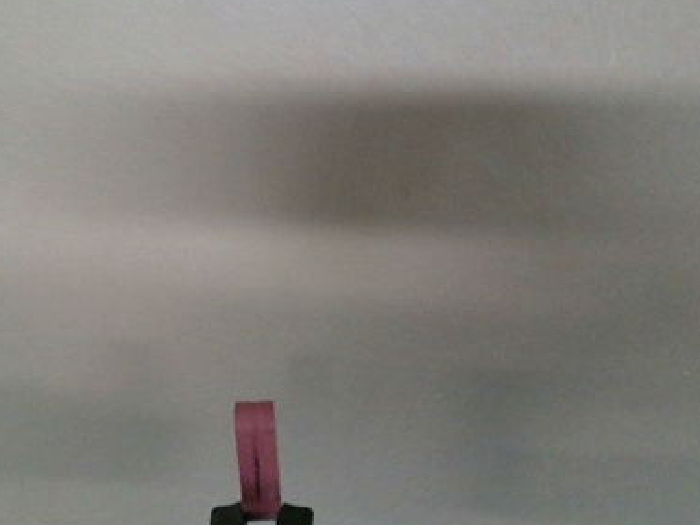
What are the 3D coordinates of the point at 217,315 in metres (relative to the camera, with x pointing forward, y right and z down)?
(0.181, -0.034, 0.013)

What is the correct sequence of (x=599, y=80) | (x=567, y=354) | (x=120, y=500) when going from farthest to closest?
(x=120, y=500) → (x=567, y=354) → (x=599, y=80)

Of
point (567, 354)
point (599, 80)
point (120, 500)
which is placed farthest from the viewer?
point (120, 500)

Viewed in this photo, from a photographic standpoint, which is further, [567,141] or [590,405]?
[590,405]

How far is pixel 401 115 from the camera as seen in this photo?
161 millimetres

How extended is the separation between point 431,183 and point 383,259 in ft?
0.071

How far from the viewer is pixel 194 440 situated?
19.5 cm

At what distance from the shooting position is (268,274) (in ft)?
0.579

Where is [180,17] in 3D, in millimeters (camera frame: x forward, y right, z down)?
(155, -37, -53)

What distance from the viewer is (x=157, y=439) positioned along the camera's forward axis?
0.643 feet

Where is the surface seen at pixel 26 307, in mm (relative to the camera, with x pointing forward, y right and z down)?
(182, -85, 12)

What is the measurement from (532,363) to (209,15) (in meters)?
0.113

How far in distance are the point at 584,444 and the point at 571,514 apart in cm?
2.3

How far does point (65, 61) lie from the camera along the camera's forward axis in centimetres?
15.9

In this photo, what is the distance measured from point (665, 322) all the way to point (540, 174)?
49 mm

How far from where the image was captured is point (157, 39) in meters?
0.157

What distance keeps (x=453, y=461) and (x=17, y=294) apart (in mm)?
124

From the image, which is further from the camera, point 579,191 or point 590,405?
point 590,405

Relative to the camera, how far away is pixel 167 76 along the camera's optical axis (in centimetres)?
16.0

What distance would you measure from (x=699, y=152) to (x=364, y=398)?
0.098 metres

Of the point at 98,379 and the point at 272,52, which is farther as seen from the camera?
the point at 98,379

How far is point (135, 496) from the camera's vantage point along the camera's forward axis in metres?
0.203

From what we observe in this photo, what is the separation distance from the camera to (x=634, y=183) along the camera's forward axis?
0.542 ft
